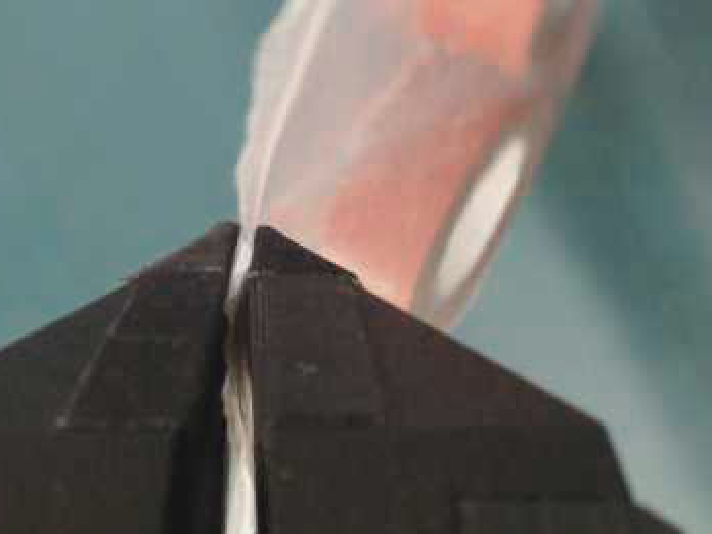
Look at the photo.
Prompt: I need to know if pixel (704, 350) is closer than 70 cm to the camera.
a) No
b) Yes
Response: b) Yes

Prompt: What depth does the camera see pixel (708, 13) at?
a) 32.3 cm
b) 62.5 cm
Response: a) 32.3 cm

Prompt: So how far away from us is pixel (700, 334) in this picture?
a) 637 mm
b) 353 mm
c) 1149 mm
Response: b) 353 mm

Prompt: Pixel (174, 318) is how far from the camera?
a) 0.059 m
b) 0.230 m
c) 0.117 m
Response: c) 0.117 m

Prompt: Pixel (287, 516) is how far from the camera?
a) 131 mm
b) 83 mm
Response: b) 83 mm

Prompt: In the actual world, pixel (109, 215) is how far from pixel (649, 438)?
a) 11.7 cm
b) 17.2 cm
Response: b) 17.2 cm

